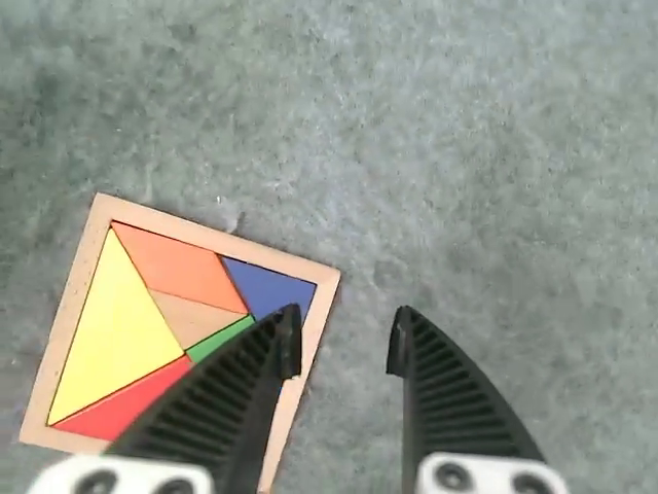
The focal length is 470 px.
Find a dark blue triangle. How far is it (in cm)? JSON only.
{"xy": [265, 290], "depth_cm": 24.4}
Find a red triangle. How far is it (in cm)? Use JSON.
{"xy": [104, 419], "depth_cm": 23.3}
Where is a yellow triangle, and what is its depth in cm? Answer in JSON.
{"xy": [124, 340], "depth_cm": 23.2}
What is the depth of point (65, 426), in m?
0.231
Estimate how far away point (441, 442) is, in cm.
8.4
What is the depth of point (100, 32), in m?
0.234
